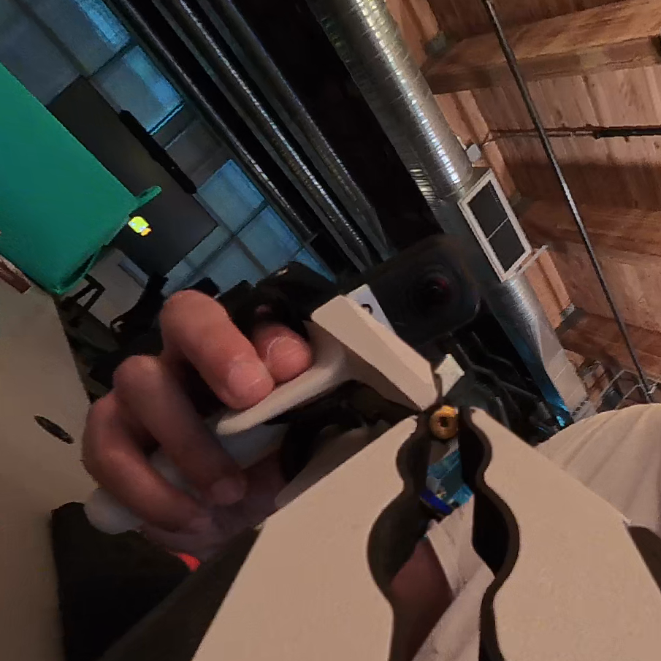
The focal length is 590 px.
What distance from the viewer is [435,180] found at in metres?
4.20

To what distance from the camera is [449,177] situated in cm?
409.7

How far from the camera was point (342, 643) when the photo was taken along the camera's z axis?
69mm

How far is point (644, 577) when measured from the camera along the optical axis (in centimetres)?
7.2

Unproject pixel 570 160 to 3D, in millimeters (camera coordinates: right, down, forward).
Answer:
(1708, -1136, 4233)

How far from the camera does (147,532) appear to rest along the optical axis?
25.9cm

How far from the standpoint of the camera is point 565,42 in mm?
3263

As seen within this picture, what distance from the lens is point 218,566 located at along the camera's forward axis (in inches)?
3.41

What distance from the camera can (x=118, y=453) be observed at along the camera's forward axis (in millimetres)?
236

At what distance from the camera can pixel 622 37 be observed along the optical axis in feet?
9.41

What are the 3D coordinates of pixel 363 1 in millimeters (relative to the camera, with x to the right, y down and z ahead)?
(253, -1687, 3732)

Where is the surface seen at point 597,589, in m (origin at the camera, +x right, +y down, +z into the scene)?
(0.037, 0.036, 0.071)
